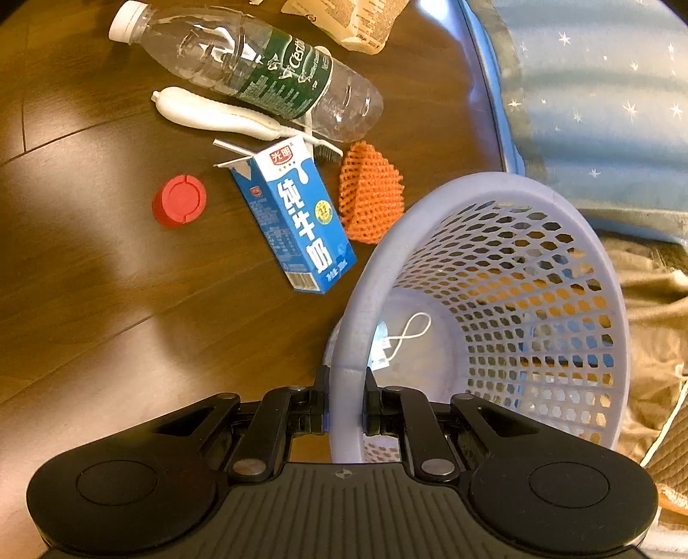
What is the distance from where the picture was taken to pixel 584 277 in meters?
0.175

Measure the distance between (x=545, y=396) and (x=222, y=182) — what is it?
0.303 metres

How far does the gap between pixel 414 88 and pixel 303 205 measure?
292 millimetres

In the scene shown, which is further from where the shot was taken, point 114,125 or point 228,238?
point 228,238

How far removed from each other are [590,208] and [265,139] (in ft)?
1.379

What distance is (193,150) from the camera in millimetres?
198

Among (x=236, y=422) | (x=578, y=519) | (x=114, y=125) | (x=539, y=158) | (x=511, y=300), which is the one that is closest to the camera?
(x=578, y=519)

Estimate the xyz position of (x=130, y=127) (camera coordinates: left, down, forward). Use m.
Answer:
(0.147, -0.117, 0.160)

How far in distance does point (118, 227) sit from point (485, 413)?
0.223 metres

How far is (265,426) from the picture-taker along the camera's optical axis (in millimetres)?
71

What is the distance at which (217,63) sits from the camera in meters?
0.155

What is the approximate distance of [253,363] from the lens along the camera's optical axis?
0.258 m

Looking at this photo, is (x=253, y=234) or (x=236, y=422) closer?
(x=236, y=422)

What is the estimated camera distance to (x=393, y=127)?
34.9cm

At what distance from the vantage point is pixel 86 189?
0.489ft

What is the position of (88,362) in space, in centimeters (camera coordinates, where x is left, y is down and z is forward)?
(17.3, 4.4, 16.3)

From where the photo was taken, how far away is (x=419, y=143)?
1.275ft

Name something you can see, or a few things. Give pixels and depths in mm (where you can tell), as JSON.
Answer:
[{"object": "white brush", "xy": [215, 114], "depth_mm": 189}, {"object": "blue milk carton", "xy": [297, 215], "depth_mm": 224}, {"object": "orange foam net", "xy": [370, 194]}, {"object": "lavender basket", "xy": [572, 241], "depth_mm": 166}, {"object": "brown wooden floor", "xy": [86, 301], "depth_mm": 160}, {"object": "red cap", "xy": [179, 200], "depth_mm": 177}]
